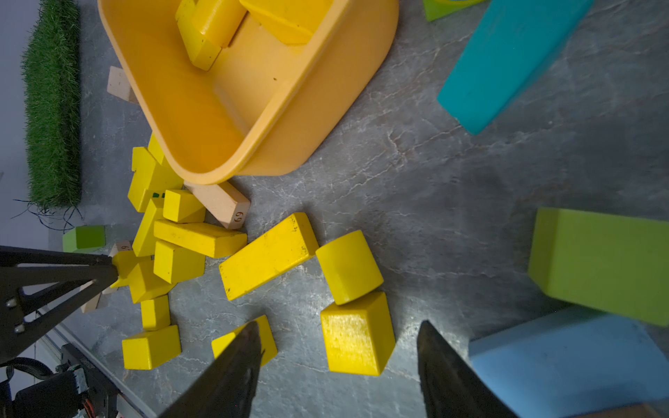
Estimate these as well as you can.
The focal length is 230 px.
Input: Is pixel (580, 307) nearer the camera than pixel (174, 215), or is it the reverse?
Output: Pixel (580, 307).
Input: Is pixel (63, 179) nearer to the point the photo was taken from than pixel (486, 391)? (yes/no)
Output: No.
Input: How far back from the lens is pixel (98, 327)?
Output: 35.7 cm.
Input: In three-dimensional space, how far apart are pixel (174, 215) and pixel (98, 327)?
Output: 31.2 cm.
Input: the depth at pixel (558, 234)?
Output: 8.3 cm.
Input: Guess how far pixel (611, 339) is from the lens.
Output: 8.6 cm.
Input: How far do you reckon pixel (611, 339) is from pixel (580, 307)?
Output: 1.3 cm.
